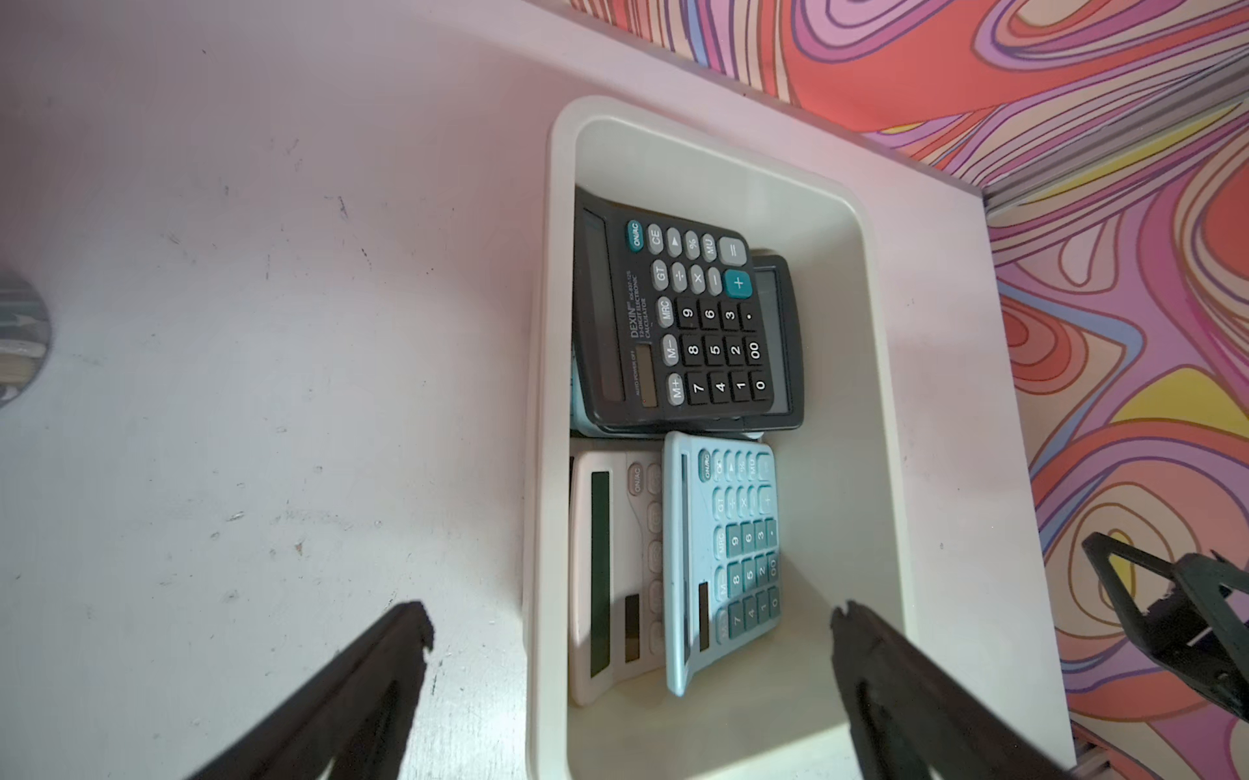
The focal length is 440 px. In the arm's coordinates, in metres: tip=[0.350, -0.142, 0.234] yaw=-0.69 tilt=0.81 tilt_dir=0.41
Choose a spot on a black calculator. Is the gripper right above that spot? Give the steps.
Black calculator: pixel (682, 324)
Where the gripper would land: (538, 572)
Error right in the picture ≈ 0.090 m
Error up in the picture ≈ 0.120 m
Picture right, in the arm's axes = (cos(yaw), sin(yaw)) = (cos(-0.69), sin(-0.69)) = (0.771, -0.637)
Picture up, in the arm's axes = (-sin(yaw), cos(yaw)) = (0.637, 0.771)
Move = error right × picture right + error up × picture up = 0.090 × (0.771, -0.637) + 0.120 × (0.637, 0.771) = (0.146, 0.035) m
Target = tip + move = (0.350, -0.142) + (0.146, 0.035) = (0.496, -0.107) m
Distance to move = √(0.146² + 0.035²) = 0.150 m
Lined up (within 0.02 m)? 0.150 ≥ 0.02, so no
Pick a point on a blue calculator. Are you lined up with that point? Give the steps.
Blue calculator: pixel (735, 560)
Where the gripper would land: (538, 572)
Error right in the picture ≈ 0.141 m
Error up in the picture ≈ -0.011 m (measured parallel to the ground, though from here the point appears above the landing spot)
Picture right, in the arm's axes = (cos(yaw), sin(yaw)) = (cos(-0.69), sin(-0.69)) = (0.771, -0.637)
Picture up, in the arm's axes = (-sin(yaw), cos(yaw)) = (0.637, 0.771)
Move = error right × picture right + error up × picture up = 0.141 × (0.771, -0.637) + (-0.011) × (0.637, 0.771) = (0.102, -0.098) m
Target = tip + move = (0.350, -0.142) + (0.102, -0.098) = (0.452, -0.240) m
Distance to move = √(0.102² + (-0.098)²) = 0.141 m
Lined up (within 0.02 m)? 0.141 ≥ 0.02, so no
